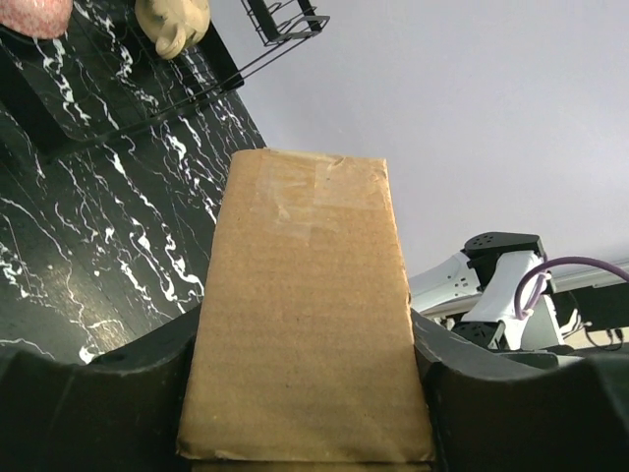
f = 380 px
Operator: How far into the scene is the spot at pixel x=564, y=329, counting from the camera in cm?
Robot: 103.2
Operator: Not the pixel distance, the real one: how far is the spot at pixel x=564, y=329 from the spot at pixel x=195, y=151 in cm?
Robot: 103.9
Operator: Please report the distance between the lens and the spot at pixel x=217, y=325. I need it in cm.
Robot: 8.5
